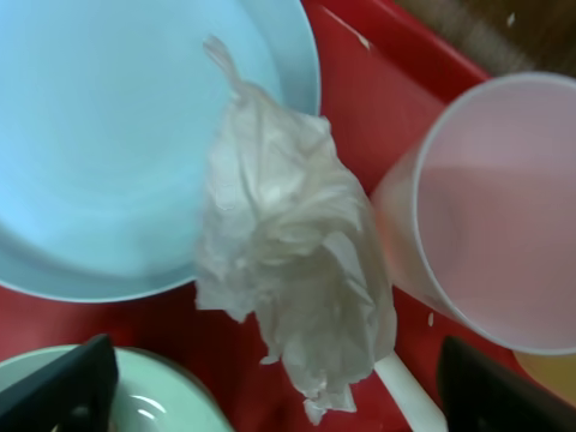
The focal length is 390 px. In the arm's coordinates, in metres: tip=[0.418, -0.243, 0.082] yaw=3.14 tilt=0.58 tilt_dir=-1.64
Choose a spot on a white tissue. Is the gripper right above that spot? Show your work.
White tissue: pixel (292, 268)
Where the gripper would land: (273, 332)
Gap right in the picture ≈ 0.006 m
Gap up in the picture ≈ 0.021 m
Picture right, in the arm's axes = (cos(yaw), sin(yaw)) = (cos(3.14), sin(3.14)) = (-1.000, 0.002)
Picture up, in the arm's axes = (-sin(yaw), cos(yaw)) = (-0.002, -1.000)
Move = gap right * picture right + gap up * picture up = 0.006 * (-1.000, 0.002) + 0.021 * (-0.002, -1.000) = (-0.006, -0.021) m
Goal = tip + move = (0.418, -0.243) + (-0.006, -0.021) = (0.412, -0.264) m
Distance to move = sqrt((-0.006)^2 + (-0.021)^2) = 0.022 m
Lined up (within 0.02 m)? 0.022 >= 0.02, so no
